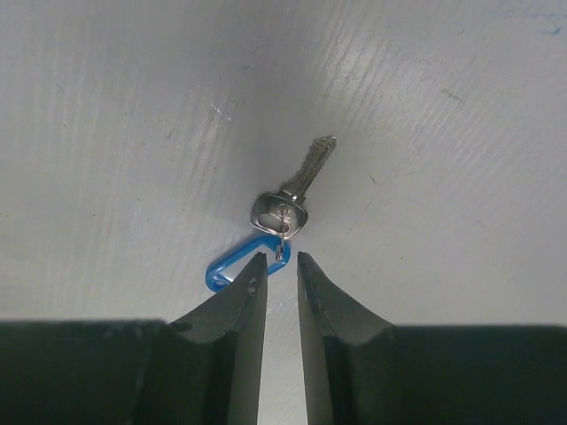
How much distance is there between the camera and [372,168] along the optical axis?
14.5 cm

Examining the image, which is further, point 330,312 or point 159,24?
point 159,24

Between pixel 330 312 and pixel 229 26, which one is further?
pixel 229 26

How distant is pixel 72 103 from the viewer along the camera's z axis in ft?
0.414

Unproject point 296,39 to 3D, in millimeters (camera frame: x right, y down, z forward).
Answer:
(4, -60, 117)

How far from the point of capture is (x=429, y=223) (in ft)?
0.531

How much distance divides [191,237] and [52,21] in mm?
95

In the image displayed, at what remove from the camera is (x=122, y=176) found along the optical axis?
14.4 cm

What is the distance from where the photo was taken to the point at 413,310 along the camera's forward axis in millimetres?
197

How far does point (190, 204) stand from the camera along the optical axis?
0.500 ft

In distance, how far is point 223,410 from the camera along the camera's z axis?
0.192 ft

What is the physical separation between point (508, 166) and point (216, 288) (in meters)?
0.147

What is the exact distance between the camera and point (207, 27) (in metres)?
0.114

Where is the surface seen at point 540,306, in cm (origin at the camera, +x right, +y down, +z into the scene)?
(14.9, 5.2, 19.8)

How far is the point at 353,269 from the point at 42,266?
0.156 m

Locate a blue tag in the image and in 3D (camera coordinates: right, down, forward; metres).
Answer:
[229,268], at (-0.027, 0.026, 0.172)

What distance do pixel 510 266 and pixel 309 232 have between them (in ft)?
0.359

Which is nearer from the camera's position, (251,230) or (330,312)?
(330,312)
